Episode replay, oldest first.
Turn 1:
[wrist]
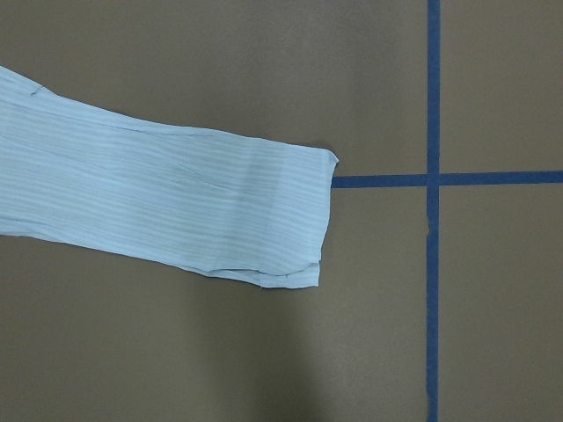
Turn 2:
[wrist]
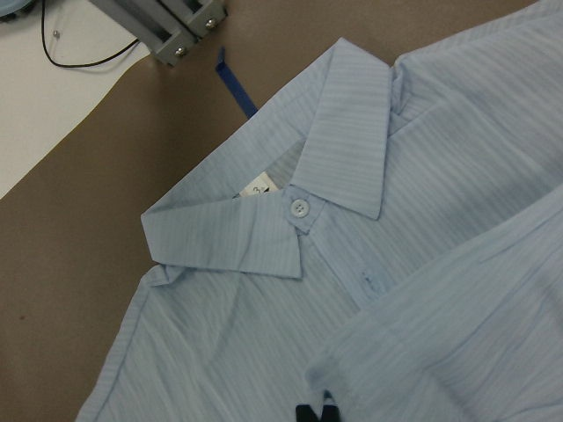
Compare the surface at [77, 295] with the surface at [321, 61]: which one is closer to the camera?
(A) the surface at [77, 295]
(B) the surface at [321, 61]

(B)

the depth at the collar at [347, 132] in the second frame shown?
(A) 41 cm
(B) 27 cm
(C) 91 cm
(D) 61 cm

(B)

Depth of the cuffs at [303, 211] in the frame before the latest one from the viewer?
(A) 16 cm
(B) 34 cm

(B)

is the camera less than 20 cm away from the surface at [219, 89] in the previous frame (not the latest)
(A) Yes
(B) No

(B)

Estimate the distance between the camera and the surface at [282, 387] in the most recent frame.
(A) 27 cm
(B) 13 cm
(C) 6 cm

(A)

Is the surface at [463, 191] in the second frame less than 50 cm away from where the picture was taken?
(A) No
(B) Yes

(B)

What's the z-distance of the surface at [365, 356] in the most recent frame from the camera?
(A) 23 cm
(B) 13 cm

(A)

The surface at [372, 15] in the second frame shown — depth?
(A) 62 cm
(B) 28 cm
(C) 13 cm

(B)

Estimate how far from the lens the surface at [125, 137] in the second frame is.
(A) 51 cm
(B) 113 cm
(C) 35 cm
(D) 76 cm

(C)

